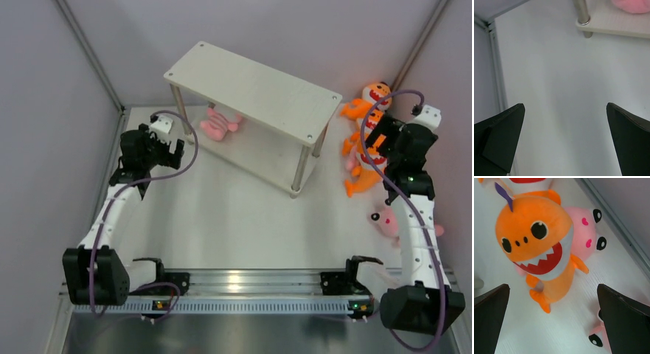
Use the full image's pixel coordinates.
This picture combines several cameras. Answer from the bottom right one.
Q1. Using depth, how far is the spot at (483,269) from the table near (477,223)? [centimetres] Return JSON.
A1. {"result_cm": 12.2}

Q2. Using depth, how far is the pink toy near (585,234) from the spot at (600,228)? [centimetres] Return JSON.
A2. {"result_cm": 8.6}

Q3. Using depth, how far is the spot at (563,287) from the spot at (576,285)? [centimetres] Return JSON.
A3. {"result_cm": 7.6}

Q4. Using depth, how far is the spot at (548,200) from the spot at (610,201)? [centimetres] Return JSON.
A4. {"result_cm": 21.9}

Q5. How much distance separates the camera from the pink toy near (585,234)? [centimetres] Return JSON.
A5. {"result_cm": 27.5}

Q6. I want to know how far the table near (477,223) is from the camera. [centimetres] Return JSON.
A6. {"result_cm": 37.1}

